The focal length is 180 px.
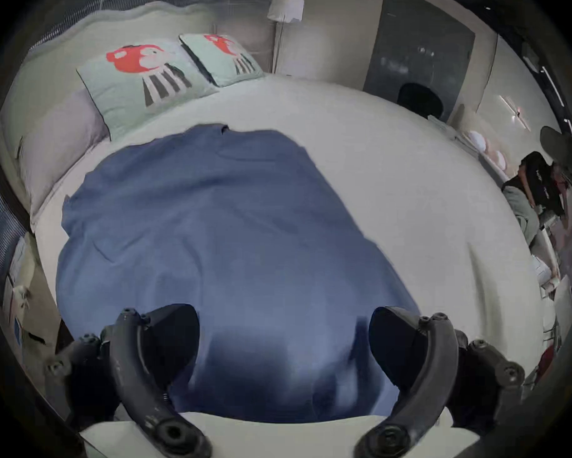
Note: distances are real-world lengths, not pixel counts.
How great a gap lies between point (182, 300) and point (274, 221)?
0.109 m

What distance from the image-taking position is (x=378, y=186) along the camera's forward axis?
0.233m

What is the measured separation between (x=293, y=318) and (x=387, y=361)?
0.228 ft

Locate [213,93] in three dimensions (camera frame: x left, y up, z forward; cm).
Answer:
(27.1, 50.7, 50.2)

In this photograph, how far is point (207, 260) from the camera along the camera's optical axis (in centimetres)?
13.8

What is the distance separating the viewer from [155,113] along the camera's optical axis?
1.127ft

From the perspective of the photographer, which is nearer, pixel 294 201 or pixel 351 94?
pixel 294 201

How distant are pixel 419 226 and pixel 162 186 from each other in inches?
13.37

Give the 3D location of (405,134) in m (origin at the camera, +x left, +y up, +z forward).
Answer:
(-0.376, 0.294, 0.422)

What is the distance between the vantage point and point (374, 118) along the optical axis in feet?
1.514

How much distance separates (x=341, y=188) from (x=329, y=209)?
2.15 inches

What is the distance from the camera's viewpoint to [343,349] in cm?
10.4

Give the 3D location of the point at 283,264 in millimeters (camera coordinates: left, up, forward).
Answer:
(2, -28, 142)

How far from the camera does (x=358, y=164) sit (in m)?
0.263

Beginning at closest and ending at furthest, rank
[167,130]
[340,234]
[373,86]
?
[340,234] < [167,130] < [373,86]

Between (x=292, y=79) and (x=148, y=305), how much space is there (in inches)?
46.45

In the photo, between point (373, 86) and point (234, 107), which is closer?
point (234, 107)

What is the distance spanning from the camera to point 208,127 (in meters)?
0.266

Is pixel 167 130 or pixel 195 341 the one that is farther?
pixel 167 130

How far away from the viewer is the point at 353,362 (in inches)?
3.77

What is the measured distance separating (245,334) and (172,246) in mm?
102

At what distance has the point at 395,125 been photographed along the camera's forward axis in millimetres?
461

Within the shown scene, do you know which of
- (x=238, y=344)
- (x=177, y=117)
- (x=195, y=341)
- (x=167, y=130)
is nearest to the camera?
(x=195, y=341)
